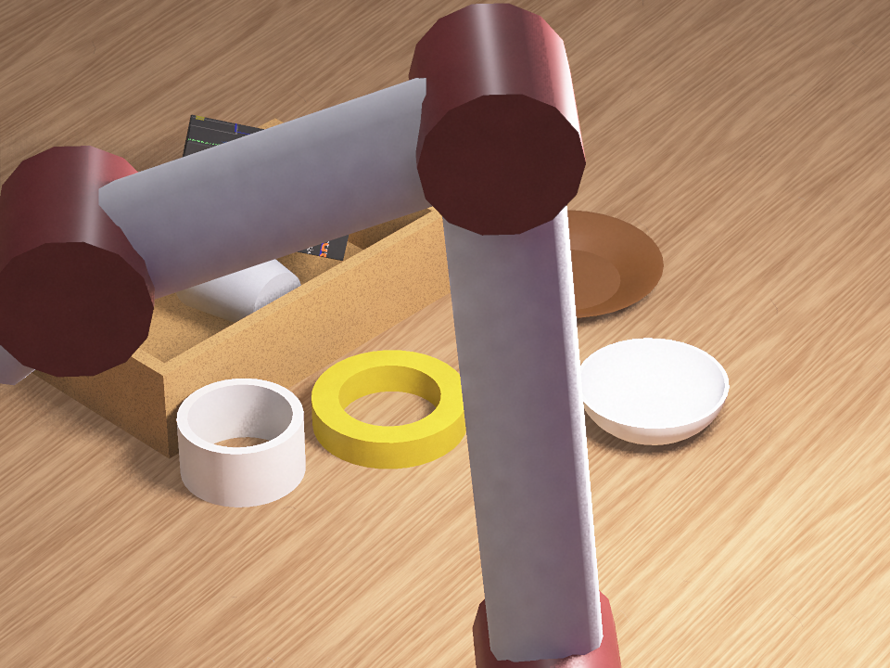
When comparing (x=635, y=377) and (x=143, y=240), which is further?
(x=635, y=377)

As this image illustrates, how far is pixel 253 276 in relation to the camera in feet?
7.89

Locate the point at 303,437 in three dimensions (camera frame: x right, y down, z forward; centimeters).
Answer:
(-10.2, 7.5, 229.2)

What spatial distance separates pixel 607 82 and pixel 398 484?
1.948 ft

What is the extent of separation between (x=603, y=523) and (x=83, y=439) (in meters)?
0.39

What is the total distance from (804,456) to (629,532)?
158 millimetres

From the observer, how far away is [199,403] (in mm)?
2308

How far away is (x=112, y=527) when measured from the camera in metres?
2.26

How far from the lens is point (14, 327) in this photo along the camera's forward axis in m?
1.63

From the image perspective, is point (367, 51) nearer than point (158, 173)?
No

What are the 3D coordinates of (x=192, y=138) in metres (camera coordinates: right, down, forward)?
(-0.191, -0.147, 2.398)

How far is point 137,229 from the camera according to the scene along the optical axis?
5.341 ft

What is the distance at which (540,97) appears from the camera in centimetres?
158.6

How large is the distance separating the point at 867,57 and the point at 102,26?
0.68m

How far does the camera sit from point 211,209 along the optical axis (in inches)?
63.94

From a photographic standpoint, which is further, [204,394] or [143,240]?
[204,394]

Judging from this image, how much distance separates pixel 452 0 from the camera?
113.41 inches
